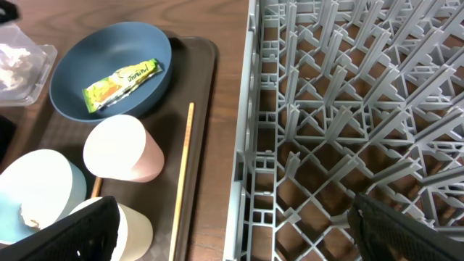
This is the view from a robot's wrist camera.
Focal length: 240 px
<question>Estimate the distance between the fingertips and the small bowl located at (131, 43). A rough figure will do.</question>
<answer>42 cm</answer>
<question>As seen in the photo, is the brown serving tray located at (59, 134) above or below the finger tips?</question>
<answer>Above</answer>
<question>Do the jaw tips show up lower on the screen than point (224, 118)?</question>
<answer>Yes</answer>
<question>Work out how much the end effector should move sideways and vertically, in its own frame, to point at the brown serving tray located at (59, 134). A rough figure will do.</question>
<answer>Left: 29 cm / down: 10 cm</answer>
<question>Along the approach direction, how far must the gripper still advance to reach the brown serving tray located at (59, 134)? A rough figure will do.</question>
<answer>28 cm</answer>
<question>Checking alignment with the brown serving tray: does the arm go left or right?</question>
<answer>Left</answer>
